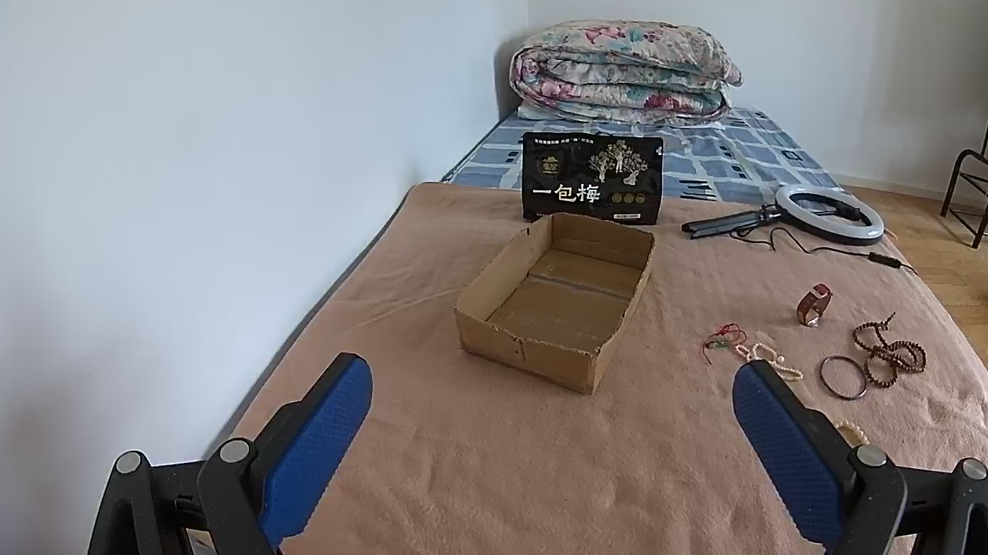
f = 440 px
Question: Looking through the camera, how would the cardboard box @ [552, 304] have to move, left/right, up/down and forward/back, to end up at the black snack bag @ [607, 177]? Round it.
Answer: 9 centimeters to the right; 18 centimeters up; 17 centimeters forward.

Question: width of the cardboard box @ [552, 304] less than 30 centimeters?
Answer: Yes.

